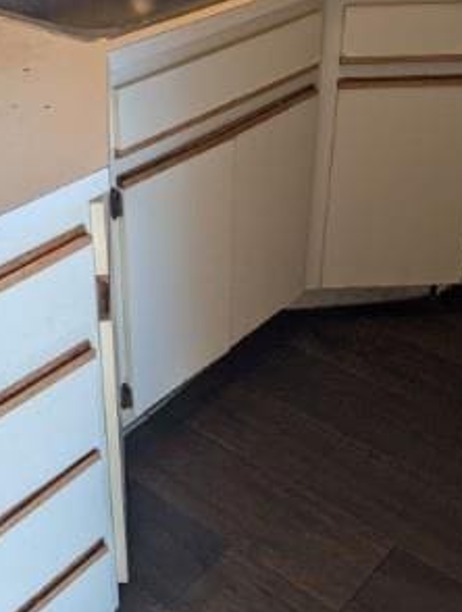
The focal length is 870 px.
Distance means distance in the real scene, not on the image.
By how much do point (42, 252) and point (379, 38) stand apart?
1068mm

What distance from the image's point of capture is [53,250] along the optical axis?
37.8 inches

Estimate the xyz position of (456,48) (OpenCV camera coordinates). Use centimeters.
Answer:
(47, -53, 179)

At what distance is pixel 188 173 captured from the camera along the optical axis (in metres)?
1.53

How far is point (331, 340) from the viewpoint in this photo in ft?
6.88

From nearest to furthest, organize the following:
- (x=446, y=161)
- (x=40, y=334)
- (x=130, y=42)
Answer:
1. (x=40, y=334)
2. (x=130, y=42)
3. (x=446, y=161)

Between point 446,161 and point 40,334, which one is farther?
point 446,161

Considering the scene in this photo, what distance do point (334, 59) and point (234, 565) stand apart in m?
1.01

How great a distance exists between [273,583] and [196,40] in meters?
0.94

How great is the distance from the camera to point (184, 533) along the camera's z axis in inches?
63.2

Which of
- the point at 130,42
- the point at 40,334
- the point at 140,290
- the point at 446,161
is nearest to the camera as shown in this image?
the point at 40,334

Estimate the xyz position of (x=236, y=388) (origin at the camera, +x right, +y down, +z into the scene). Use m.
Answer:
(0.01, 0.18, 1.94)

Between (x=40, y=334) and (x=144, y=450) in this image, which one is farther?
(x=144, y=450)

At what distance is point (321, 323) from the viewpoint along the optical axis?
2152 millimetres

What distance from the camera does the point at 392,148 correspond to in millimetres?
1899

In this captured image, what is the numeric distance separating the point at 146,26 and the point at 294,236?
0.71m

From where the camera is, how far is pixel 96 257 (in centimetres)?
105

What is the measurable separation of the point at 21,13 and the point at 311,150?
672mm

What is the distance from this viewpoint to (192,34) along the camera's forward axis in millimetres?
1401

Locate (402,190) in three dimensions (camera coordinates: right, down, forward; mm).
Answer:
(388, -263, 1967)

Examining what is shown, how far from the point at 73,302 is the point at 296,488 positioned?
827 mm

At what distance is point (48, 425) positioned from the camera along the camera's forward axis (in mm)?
1071

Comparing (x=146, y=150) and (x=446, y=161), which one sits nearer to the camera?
(x=146, y=150)
